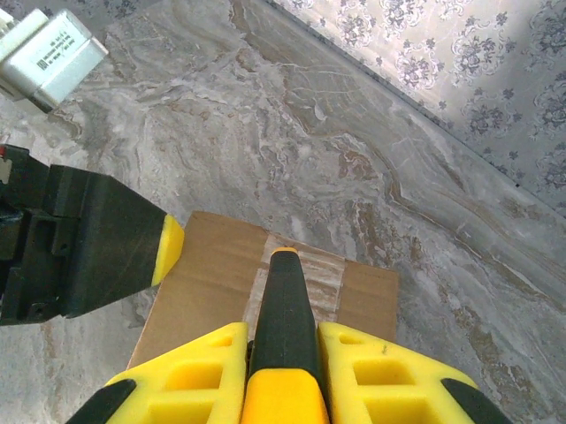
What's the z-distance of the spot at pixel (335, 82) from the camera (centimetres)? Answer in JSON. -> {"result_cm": 51.2}
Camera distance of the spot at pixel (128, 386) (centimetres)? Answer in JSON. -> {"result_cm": 6.2}
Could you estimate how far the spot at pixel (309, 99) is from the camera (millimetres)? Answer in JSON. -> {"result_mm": 490}
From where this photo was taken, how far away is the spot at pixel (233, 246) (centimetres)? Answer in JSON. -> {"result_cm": 20.4}
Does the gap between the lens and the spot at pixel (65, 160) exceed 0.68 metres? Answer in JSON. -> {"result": false}
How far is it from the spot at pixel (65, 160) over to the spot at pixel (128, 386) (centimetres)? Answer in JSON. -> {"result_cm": 42.7}
